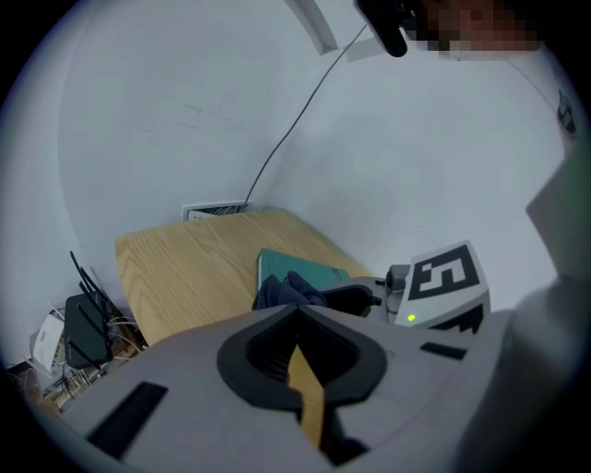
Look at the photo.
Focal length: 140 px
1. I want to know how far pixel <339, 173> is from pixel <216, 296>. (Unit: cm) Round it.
58 centimeters.
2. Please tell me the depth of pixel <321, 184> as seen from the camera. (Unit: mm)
581 millimeters.
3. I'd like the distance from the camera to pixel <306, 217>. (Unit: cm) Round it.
65 centimeters.
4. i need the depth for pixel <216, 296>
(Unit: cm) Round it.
20 centimeters.
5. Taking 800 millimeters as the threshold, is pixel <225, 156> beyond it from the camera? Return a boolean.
False
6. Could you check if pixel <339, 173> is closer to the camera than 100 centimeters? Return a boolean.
True
